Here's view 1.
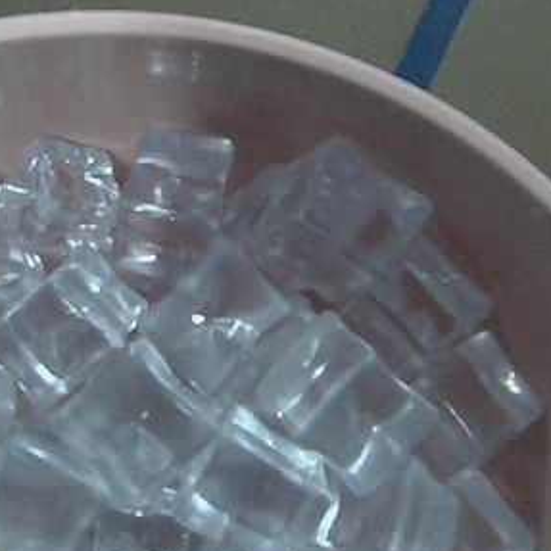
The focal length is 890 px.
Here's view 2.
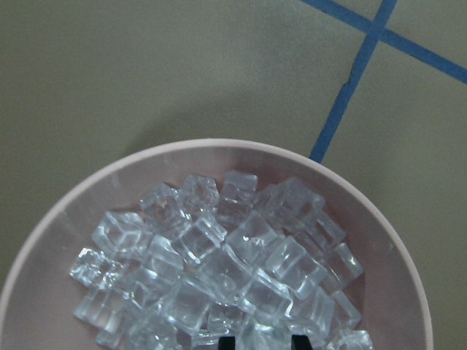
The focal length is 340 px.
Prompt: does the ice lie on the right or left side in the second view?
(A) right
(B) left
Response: B

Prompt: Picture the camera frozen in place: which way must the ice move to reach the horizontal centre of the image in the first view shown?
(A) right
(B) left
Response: A

